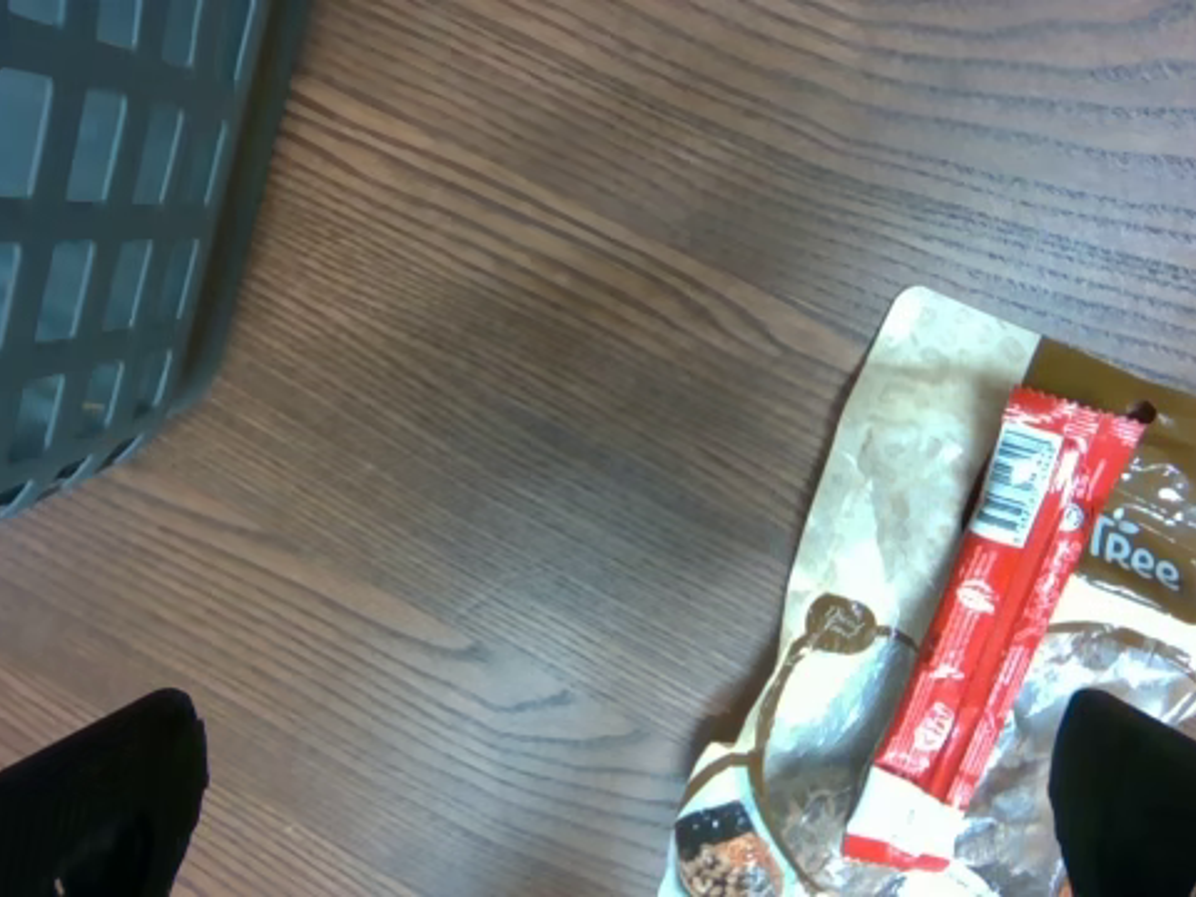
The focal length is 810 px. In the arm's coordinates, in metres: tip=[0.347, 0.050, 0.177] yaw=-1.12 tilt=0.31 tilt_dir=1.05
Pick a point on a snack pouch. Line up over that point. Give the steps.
Snack pouch: at (1037, 621)
Where the gripper would land: (708, 445)
Gap right in the image ≈ 0.097 m
Gap up in the image ≈ -0.039 m
Image right, in the arm's axes = (cos(yaw), sin(yaw)) = (cos(-1.12), sin(-1.12)) = (0.436, -0.900)
Image up, in the arm's axes = (-sin(yaw), cos(yaw)) = (0.900, 0.436)
Move = gap right × image right + gap up × image up = 0.097 × (0.436, -0.900) + (-0.039) × (0.900, 0.436) = (0.007, -0.104) m
Target = tip + move = (0.347, 0.050) + (0.007, -0.104) = (0.354, -0.054) m
Distance to move = √(0.007² + (-0.104)²) = 0.104 m
Lined up already (within 0.02 m)? 0.104 ≥ 0.02, so no
